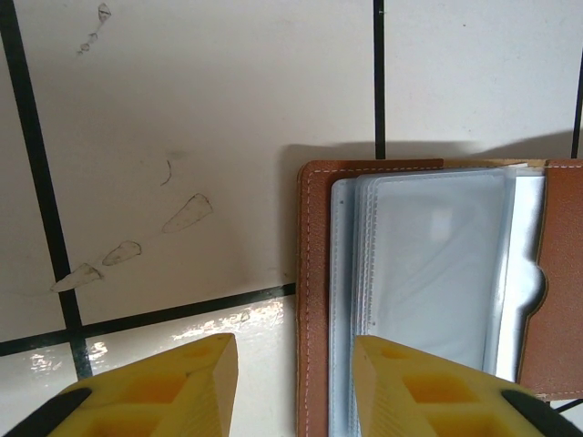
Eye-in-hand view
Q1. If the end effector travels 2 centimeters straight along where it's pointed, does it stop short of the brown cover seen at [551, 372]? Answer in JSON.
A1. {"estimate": true}

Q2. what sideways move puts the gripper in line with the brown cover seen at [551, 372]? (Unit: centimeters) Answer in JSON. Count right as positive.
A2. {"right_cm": 11.2}

